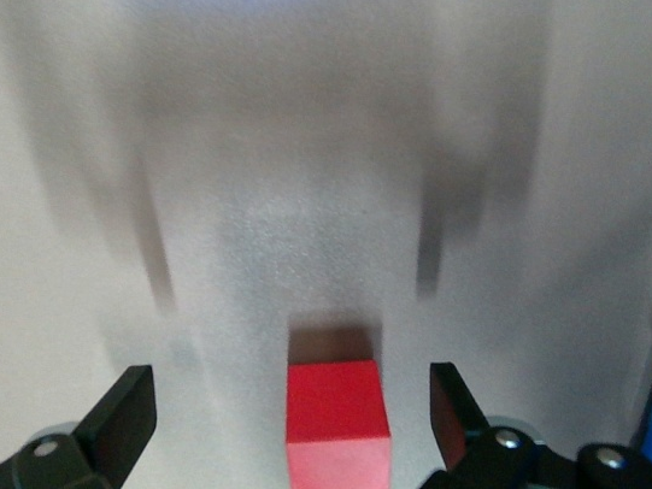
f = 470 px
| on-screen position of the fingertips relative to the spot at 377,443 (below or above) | above |
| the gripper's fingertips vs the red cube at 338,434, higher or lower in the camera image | higher |
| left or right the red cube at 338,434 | right |
